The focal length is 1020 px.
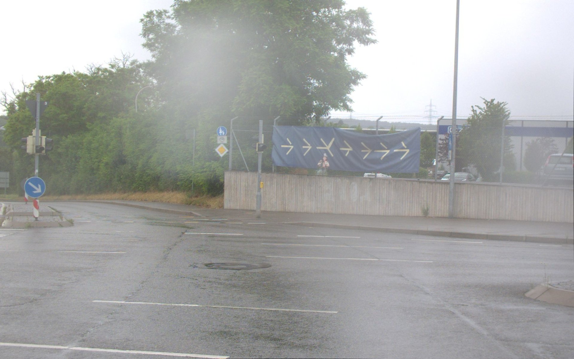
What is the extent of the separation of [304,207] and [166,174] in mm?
25848

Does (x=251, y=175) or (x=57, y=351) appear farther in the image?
(x=251, y=175)

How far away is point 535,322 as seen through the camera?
1093cm

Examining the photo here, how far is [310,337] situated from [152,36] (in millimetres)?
43619

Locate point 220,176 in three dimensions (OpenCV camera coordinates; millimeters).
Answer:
(-2894, 39, 45622)

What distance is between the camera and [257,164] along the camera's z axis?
138 ft

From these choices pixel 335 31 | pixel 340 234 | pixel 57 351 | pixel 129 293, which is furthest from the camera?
pixel 335 31

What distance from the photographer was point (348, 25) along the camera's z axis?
43241 mm

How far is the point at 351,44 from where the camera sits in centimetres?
4407

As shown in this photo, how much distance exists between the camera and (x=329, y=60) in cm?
4073

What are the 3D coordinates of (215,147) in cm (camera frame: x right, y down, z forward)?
(-313, -125, 4593)

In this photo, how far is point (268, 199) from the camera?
113ft

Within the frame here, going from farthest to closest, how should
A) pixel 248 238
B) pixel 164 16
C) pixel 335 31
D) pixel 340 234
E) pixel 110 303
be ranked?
pixel 164 16
pixel 335 31
pixel 340 234
pixel 248 238
pixel 110 303

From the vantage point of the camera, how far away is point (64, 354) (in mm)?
8643

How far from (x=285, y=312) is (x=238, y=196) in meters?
28.8

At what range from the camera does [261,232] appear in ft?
85.8

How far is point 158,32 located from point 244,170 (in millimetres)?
14767

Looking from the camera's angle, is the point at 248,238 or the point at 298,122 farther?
the point at 298,122

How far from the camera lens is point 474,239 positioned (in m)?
24.9

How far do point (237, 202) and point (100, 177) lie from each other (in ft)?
137

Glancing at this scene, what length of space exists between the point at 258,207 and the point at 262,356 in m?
30.6

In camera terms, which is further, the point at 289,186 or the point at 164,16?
the point at 164,16

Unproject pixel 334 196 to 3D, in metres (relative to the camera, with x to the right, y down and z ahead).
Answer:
(1.75, 0.73, 36.35)
